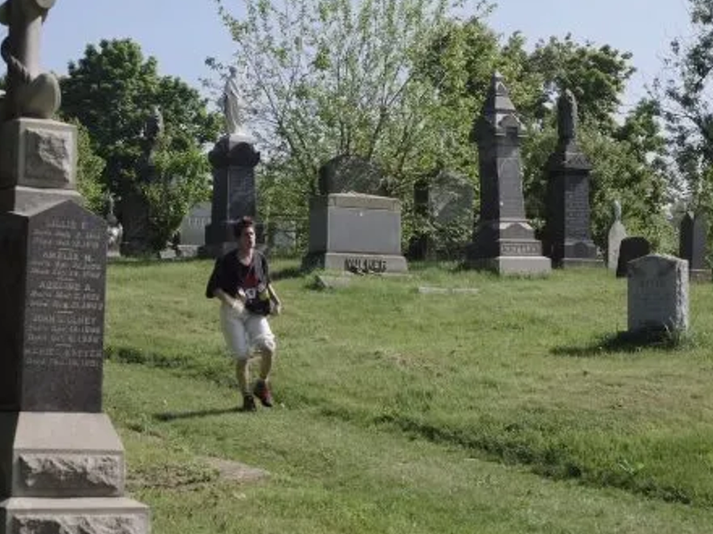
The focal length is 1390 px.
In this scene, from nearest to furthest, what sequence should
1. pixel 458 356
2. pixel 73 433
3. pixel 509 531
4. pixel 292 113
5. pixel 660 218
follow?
1. pixel 73 433
2. pixel 509 531
3. pixel 458 356
4. pixel 292 113
5. pixel 660 218

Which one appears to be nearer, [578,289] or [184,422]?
[184,422]

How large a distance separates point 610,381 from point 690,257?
1715 cm

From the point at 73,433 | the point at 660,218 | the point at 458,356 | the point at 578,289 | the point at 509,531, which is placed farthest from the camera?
the point at 660,218

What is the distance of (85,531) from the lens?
731 centimetres

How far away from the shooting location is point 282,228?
119 feet

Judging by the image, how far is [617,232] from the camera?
33610 millimetres

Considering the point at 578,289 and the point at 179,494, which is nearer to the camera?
the point at 179,494

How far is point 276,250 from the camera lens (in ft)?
116

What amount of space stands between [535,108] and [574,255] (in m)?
26.8

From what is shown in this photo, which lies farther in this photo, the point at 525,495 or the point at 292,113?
the point at 292,113

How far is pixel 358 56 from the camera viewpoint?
3266cm

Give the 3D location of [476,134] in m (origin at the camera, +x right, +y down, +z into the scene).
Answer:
(2.44, -2.71, 28.29)

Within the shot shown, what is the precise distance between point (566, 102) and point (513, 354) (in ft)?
55.1

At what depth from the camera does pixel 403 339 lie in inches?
689

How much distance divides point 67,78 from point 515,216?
4747 centimetres

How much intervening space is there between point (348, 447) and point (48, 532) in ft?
15.1

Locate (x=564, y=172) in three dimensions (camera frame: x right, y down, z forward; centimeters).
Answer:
(458, -207, 3057)

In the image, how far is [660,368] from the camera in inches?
560

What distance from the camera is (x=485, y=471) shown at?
1087 centimetres

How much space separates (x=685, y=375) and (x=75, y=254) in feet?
25.4

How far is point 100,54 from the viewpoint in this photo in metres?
70.3

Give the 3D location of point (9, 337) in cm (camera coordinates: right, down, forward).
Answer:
(-191, 39, 762)
